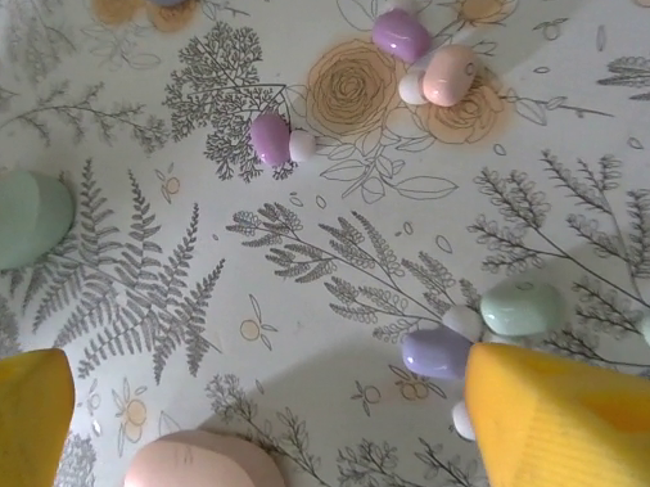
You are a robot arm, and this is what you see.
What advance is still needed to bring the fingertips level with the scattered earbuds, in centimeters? 11.5 centimetres
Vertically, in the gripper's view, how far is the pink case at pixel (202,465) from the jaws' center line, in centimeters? 8.9 centimetres down
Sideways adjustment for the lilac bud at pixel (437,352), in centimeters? 5.3 centimetres to the right
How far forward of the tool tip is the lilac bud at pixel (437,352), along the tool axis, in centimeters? 4.8 centimetres
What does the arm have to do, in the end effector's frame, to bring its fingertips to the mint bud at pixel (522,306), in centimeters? 7.5 centimetres to the right, 2.3 centimetres down, 4.7 centimetres forward
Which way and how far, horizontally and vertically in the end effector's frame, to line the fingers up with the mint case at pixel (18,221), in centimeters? 11.6 centimetres to the left, 4.5 centimetres down
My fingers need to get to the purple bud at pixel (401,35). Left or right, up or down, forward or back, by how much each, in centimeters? 4.9 centimetres to the right, 4.3 centimetres up, 11.3 centimetres forward
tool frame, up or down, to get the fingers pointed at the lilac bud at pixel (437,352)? down
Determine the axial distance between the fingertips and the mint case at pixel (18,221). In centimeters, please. 13.7 centimetres
